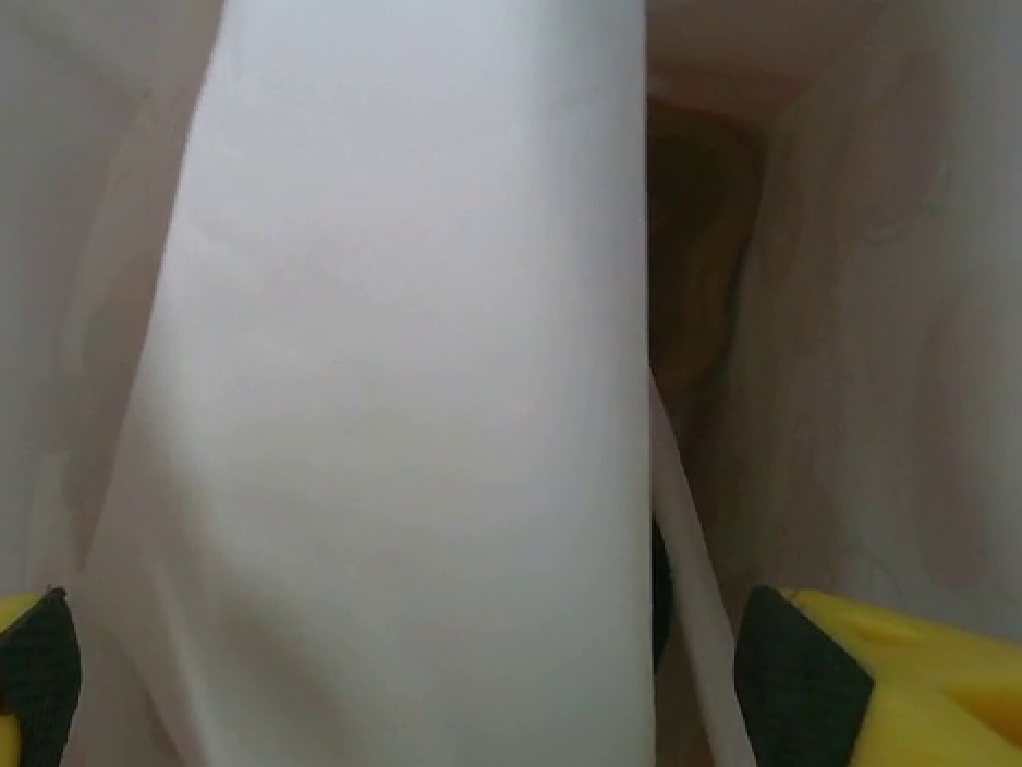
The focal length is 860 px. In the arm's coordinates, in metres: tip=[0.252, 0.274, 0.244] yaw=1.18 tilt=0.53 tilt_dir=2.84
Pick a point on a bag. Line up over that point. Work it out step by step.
Bag: at (404, 332)
Spot straight below the gripper: (406, 637)
Offset right in the picture ≈ 0.001 m
Offset up in the picture ≈ 0.033 m
Picture right, in the arm's axes = (cos(yaw), sin(yaw)) = (cos(1.18), sin(1.18)) = (0.381, 0.925)
Picture up, in the arm's axes = (-sin(yaw), cos(yaw)) = (-0.925, 0.381)
Move = offset right * picture right + offset up * picture up = 0.001 * (0.381, 0.925) + 0.033 * (-0.925, 0.381) = (-0.030, 0.013) m
Target = tip + move = (0.252, 0.274) + (-0.030, 0.013) = (0.222, 0.287) m
Distance to move = sqrt((-0.030)^2 + 0.013^2) = 0.033 m
Lined up to begin with (within 0.02 m)? 0.033 >= 0.02, so no
